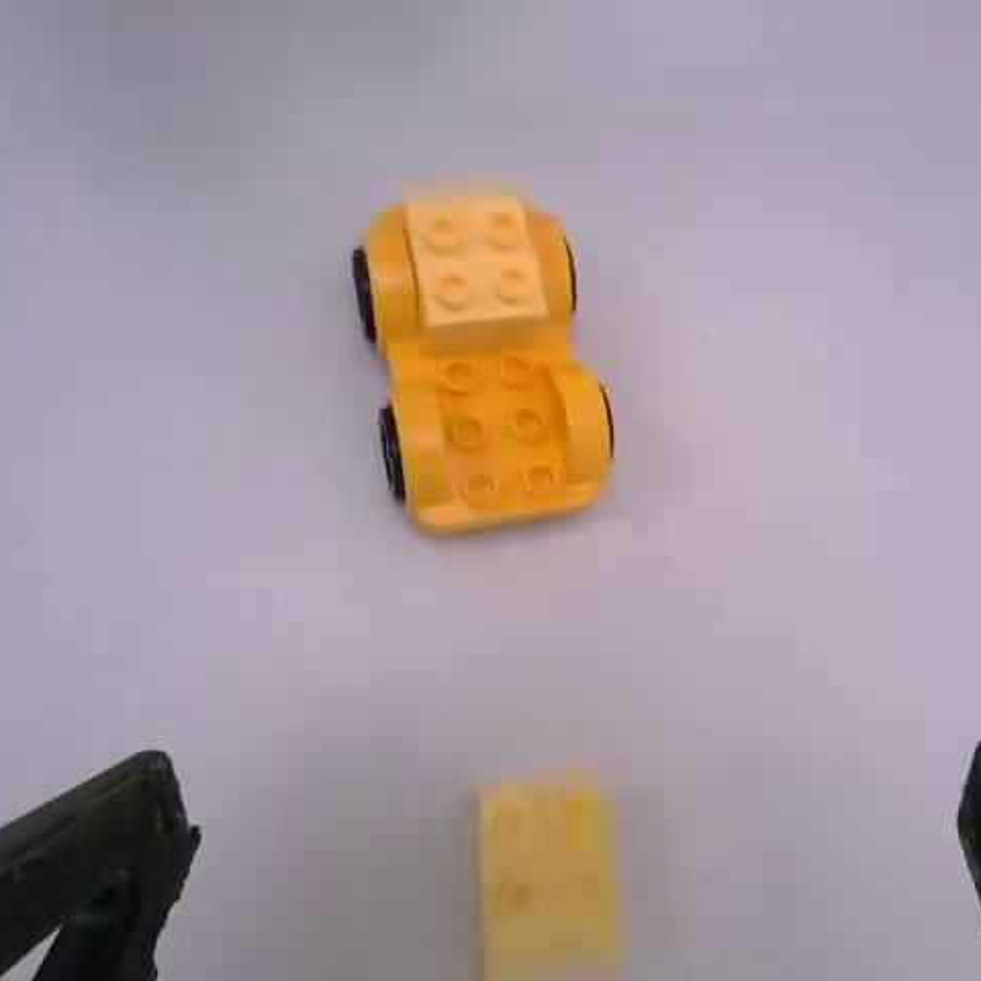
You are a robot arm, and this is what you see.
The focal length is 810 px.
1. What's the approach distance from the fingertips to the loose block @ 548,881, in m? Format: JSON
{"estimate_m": 0.061}
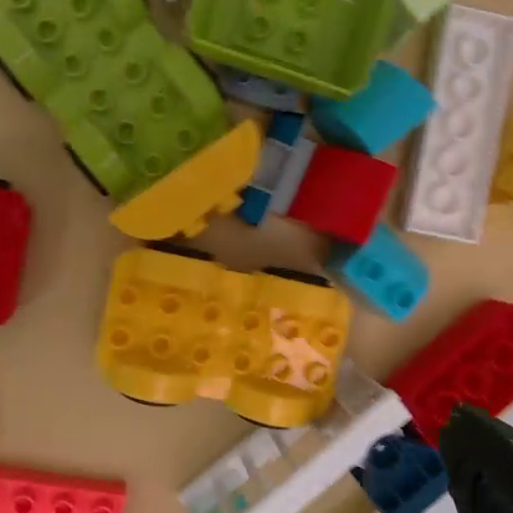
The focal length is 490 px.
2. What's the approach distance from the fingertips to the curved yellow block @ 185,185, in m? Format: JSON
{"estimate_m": 0.101}
